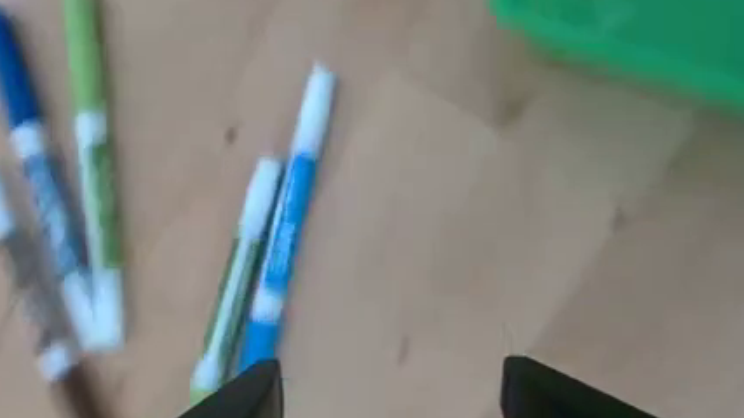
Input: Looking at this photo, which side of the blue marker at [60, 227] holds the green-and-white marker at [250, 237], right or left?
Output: right
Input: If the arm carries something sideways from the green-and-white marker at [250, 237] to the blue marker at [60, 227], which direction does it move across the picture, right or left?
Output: left
